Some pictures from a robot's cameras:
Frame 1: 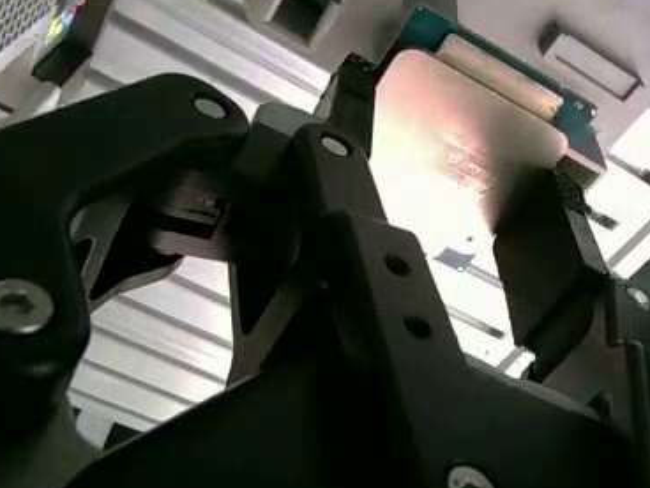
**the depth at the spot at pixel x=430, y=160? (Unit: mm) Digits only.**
146

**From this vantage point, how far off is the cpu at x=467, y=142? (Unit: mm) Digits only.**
142

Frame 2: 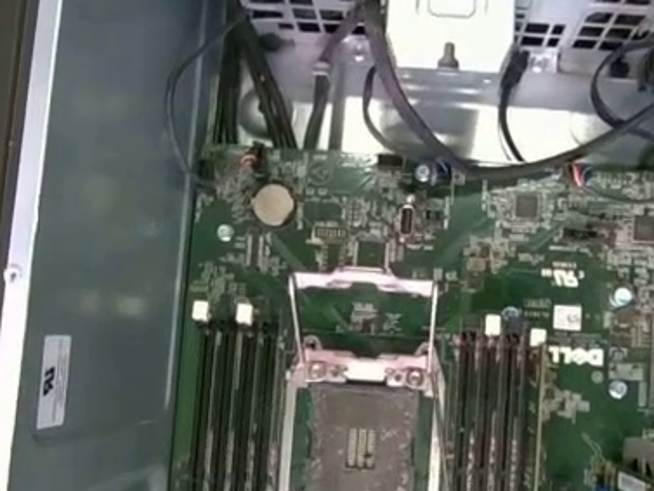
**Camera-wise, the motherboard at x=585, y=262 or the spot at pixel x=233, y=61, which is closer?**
motherboard at x=585, y=262

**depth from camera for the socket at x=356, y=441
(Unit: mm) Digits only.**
317

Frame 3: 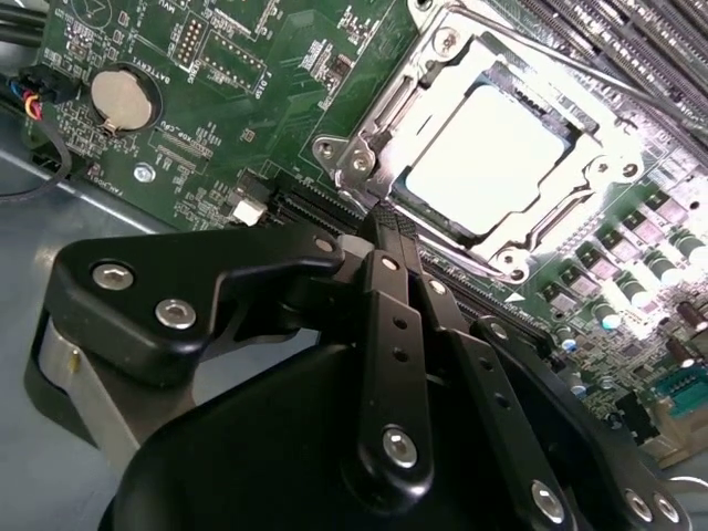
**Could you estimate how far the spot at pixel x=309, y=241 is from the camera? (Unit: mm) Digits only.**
110

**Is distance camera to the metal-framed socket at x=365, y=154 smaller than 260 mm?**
yes

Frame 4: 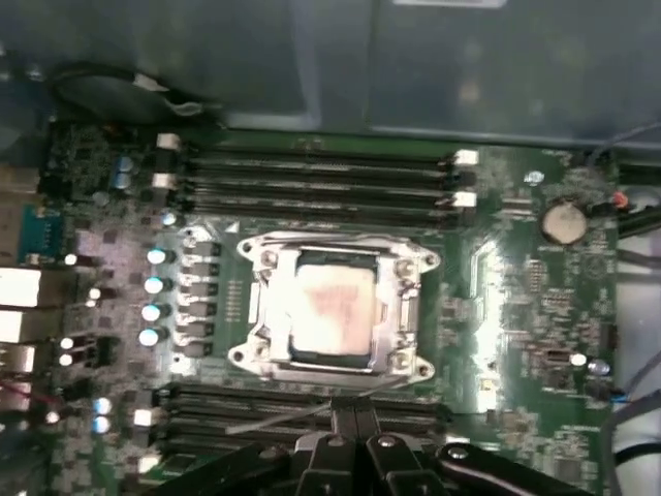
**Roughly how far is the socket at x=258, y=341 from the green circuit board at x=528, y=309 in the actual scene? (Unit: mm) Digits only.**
137

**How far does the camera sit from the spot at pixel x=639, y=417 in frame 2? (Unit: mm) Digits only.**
306

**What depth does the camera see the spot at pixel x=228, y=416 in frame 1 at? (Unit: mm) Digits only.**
70

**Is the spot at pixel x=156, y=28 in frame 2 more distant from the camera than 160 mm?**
yes

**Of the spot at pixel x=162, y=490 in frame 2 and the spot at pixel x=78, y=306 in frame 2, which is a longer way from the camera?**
spot at pixel x=162, y=490 in frame 2

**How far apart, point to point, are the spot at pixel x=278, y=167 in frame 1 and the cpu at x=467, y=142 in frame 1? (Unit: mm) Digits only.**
50

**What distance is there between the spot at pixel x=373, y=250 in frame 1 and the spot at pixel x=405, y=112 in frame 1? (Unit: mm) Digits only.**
60

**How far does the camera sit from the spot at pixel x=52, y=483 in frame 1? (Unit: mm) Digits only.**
65

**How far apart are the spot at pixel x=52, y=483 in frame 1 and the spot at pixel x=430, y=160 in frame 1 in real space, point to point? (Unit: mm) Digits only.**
100

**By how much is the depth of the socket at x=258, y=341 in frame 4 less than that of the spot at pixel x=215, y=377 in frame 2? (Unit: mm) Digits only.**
127

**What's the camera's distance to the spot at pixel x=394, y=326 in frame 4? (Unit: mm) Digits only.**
202

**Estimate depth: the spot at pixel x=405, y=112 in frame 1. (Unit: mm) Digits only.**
139

